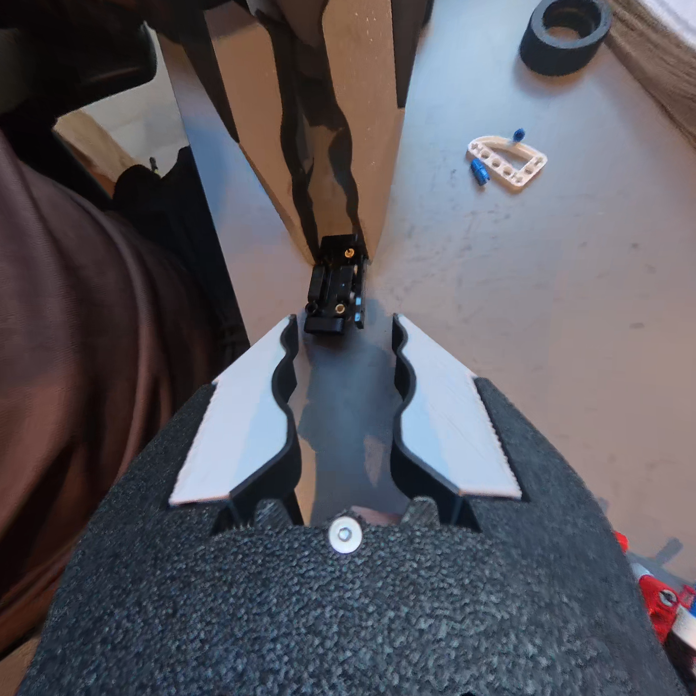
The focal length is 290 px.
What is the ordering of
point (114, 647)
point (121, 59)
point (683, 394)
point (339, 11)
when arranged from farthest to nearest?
point (121, 59) → point (683, 394) → point (339, 11) → point (114, 647)

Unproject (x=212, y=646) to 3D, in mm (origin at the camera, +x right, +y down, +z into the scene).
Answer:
(-18, 41, 40)

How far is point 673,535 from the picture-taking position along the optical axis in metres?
0.129

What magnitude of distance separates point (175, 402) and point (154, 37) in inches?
49.10

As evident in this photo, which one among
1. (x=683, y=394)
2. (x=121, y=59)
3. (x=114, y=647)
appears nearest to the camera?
(x=114, y=647)

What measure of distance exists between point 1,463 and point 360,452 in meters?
0.166

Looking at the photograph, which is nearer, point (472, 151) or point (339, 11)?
point (339, 11)

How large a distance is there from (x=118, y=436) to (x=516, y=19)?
35.4 cm

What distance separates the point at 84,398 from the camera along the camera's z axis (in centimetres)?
15.7

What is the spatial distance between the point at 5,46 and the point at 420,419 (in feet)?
1.472

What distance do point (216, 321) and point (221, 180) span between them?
0.123m

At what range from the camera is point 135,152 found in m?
1.051

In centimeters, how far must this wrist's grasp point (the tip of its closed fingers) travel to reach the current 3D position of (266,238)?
7.5

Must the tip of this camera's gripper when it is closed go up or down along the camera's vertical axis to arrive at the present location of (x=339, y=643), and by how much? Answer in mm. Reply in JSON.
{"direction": "down", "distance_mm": 54}

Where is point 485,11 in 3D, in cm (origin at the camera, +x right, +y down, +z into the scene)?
(8.8, -21.5, 18.7)

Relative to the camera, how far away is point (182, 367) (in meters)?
0.220

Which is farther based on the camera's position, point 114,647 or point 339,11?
point 339,11

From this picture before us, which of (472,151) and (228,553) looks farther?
(472,151)

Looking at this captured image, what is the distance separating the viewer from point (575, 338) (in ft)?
0.486

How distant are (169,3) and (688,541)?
1.001ft

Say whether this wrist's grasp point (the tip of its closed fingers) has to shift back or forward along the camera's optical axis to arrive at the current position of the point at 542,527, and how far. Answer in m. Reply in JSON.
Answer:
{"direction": "back", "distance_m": 0.096}

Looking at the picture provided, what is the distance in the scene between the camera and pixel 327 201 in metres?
0.177

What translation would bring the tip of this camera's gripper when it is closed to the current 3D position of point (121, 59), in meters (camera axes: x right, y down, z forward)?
(-0.190, -0.229, 0.093)

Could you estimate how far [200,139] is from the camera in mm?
194

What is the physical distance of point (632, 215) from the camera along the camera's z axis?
155 mm

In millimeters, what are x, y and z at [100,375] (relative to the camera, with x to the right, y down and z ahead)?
(-141, 16, 167)

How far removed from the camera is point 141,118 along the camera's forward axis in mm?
1079
